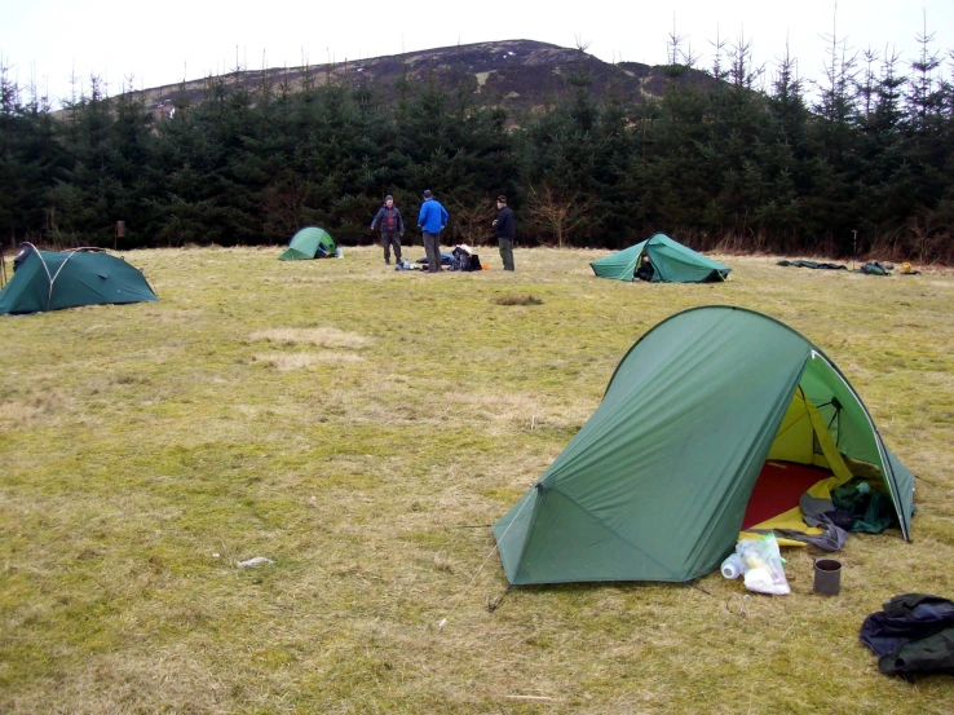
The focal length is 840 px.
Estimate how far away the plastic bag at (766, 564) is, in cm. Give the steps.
Edges: (757, 536), (771, 595)
Real span: about 30.0 cm
Apparent span = sqrt((771 - 757)^2 + (595 - 536)^2) = 61 px
Depth = focal length * real span / apparent span = 840 * 30.0 / 61 = 413.1 cm
